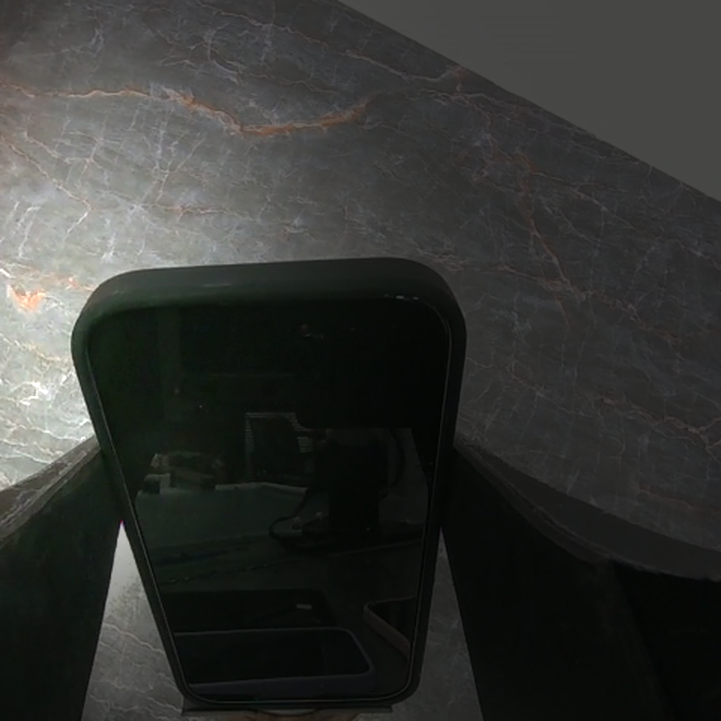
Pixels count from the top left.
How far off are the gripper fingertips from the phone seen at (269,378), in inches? 1.6 in
